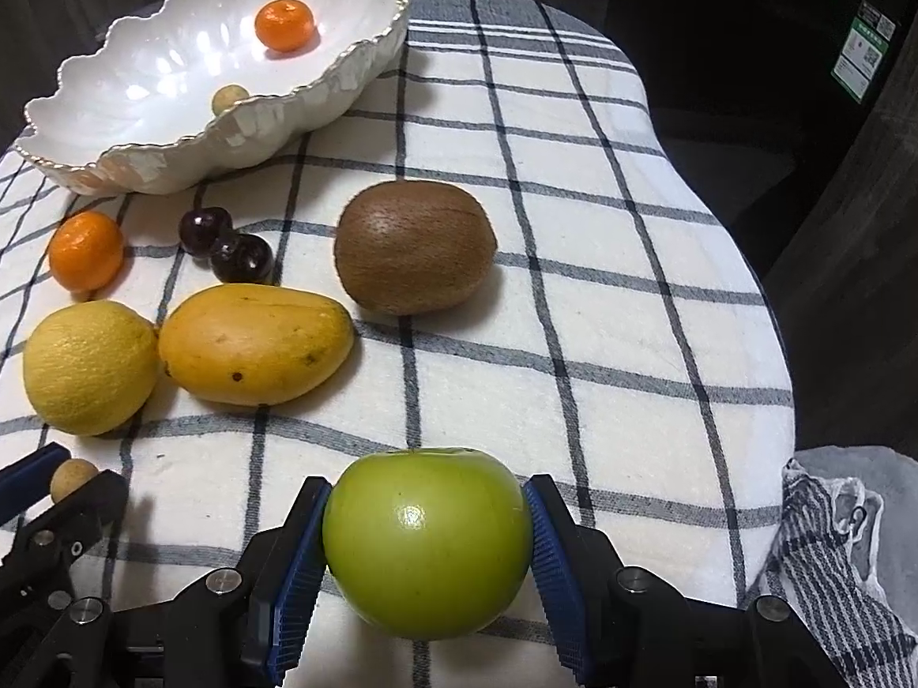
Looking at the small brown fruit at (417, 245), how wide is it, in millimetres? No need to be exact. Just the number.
62
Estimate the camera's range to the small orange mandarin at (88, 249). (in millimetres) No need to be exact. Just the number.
203
